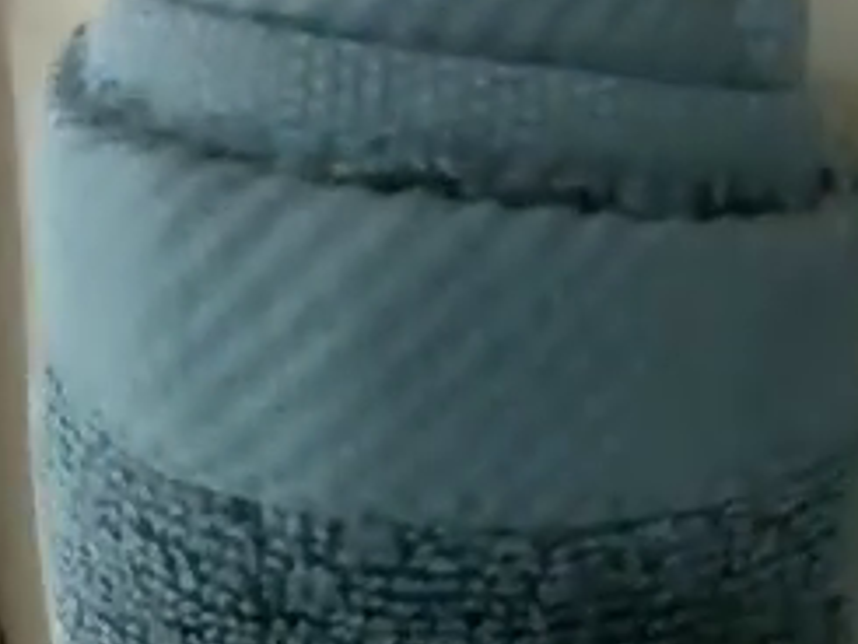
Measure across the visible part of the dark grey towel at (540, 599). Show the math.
True size ≈ 6.5 cm
Edges: (55, 607), (850, 595)
Apparent size = √((850 - 55)² + (607 - 595)²) = 795 px
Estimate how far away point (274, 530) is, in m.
0.09
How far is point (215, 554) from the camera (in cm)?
8.7
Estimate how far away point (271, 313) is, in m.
0.08
